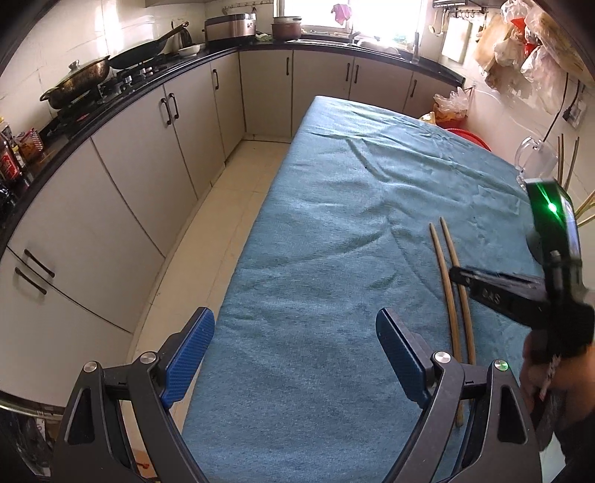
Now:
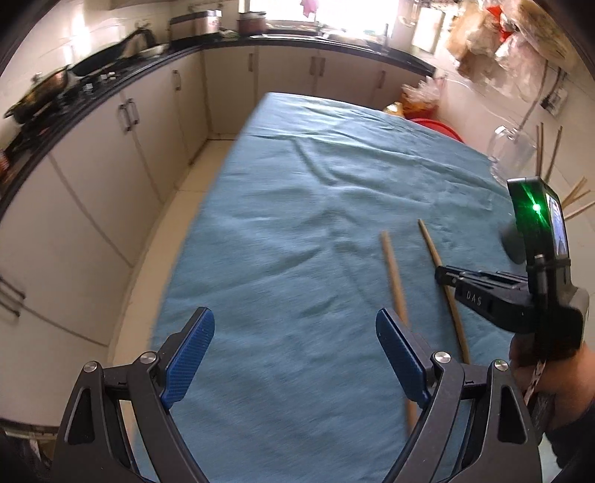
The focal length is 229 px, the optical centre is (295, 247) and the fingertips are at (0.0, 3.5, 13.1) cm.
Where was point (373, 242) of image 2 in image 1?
[423, 232]
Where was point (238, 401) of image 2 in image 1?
[312, 366]
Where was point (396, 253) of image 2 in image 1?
[442, 242]
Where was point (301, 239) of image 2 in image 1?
[364, 224]
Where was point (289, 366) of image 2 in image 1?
[359, 332]
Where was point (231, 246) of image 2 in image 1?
[304, 226]
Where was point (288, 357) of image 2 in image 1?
[358, 324]
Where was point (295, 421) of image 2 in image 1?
[364, 384]
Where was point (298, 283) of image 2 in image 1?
[364, 260]
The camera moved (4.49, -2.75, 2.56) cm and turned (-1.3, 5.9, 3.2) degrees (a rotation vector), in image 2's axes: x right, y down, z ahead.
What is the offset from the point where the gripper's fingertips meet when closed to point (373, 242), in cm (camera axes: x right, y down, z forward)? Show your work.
In image 1: (423, 232)
Lens distortion: too large to triangulate
Depth ≈ 23.9 cm
Right of the camera ≈ 8.4 cm
Down from the camera ≈ -0.5 cm
Offset = (right, down, depth) - fingertips = (8.4, -0.5, 23.9) - (0.0, 3.5, 13.1) = (8.4, -4.0, 10.8) cm
Between the fingers? no
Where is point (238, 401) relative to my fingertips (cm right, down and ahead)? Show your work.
In image 1: (312, 366)
Lens distortion: too large to triangulate
Depth ≈ 14.3 cm
Right of the camera ≈ -4.4 cm
Down from the camera ≈ 11.8 cm
Offset = (right, down, depth) - fingertips = (-4.4, 11.8, 14.3) - (0.0, 3.5, 13.1) = (-4.4, 8.3, 1.2) cm
Between the fingers? no
